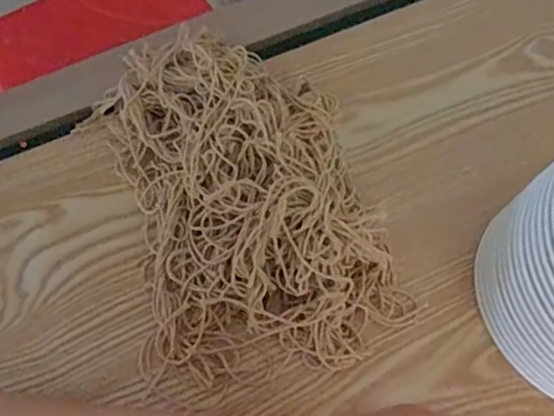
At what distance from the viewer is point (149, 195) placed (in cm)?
40.3

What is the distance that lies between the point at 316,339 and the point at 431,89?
0.773 feet

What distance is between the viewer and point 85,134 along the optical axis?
1.407ft

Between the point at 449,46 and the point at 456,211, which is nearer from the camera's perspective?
the point at 456,211

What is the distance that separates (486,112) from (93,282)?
33.3cm

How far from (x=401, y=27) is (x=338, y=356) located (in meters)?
0.293

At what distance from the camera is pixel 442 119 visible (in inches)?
18.18

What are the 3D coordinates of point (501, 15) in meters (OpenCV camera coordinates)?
(0.197, -0.169, 0.506)

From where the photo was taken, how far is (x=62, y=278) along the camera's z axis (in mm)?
386

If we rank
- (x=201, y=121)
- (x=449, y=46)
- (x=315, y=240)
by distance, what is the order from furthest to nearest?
(x=449, y=46)
(x=201, y=121)
(x=315, y=240)

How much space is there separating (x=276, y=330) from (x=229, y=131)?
135 mm

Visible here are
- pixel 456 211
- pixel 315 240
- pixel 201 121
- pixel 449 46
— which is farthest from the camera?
pixel 449 46

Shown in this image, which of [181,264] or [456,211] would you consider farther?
[456,211]

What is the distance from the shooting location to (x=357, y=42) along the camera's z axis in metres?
0.485

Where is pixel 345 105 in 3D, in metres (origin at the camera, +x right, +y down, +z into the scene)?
(0.055, -0.082, 0.454)

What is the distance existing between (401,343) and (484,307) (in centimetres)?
6.3

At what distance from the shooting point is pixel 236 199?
1.185 ft

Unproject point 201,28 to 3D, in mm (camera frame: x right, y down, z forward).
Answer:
(-63, -151, 470)

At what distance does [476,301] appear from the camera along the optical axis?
1.307 feet

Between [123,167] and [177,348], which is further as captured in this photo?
[123,167]

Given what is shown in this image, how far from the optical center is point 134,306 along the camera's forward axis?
0.380 m

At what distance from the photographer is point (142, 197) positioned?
1.333 feet

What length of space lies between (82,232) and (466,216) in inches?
11.14
